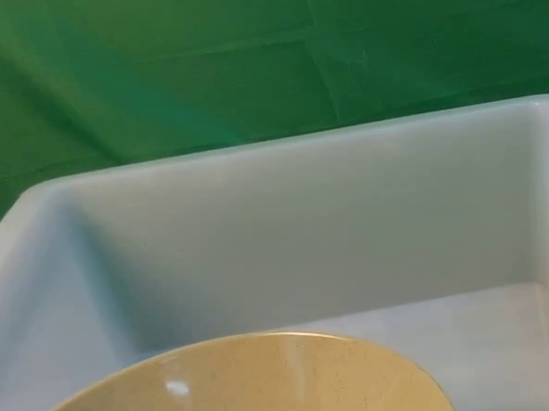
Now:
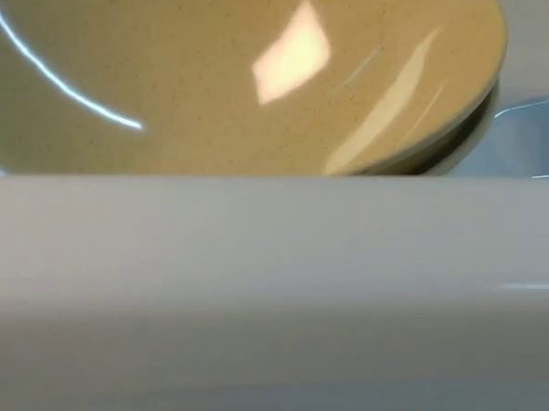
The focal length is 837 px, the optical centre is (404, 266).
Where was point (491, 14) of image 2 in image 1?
out of view
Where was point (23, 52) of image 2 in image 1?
out of view
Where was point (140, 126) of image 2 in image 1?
out of view
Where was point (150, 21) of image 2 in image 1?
out of view
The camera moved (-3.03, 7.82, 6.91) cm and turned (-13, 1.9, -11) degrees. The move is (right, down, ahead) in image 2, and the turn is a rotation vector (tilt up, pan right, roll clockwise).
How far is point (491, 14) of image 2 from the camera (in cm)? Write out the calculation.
In image 1: out of view, so can't triangulate
Estimated depth ≈ 31.1 cm
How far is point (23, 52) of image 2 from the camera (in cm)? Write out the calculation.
In image 1: out of view, so can't triangulate
Estimated depth ≈ 32.6 cm
